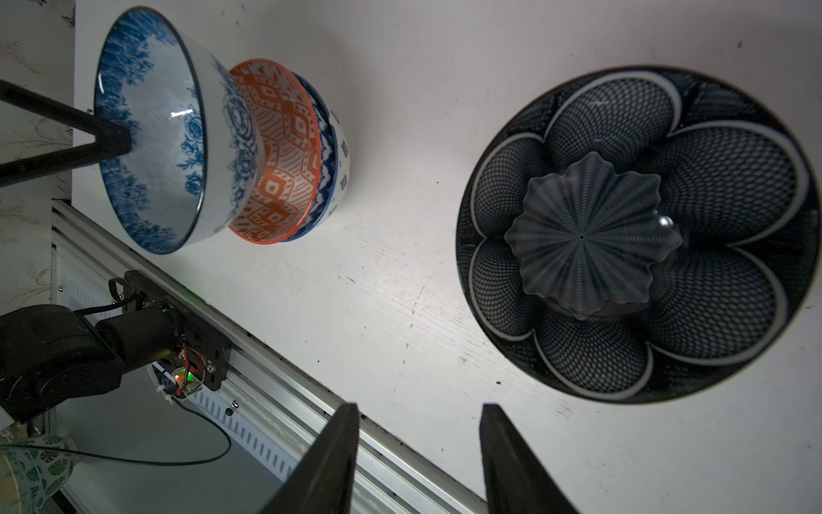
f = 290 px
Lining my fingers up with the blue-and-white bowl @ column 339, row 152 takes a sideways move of 5.2 centimeters left.
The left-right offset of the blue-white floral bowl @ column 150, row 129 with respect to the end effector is 17.0 centimeters left.
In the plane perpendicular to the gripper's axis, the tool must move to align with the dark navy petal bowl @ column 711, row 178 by 11.5 centimeters right and 6.3 centimeters up.
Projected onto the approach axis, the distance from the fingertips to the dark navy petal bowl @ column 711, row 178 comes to 5.0 centimeters.
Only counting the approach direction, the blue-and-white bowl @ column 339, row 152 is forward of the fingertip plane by 14.7 centimeters.
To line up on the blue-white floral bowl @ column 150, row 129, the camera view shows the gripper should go up.
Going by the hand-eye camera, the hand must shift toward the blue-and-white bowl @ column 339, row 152 up.
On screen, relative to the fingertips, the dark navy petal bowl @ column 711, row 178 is higher.
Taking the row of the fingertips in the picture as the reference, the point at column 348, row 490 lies below it.
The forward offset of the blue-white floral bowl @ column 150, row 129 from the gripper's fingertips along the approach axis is 13.5 centimeters.
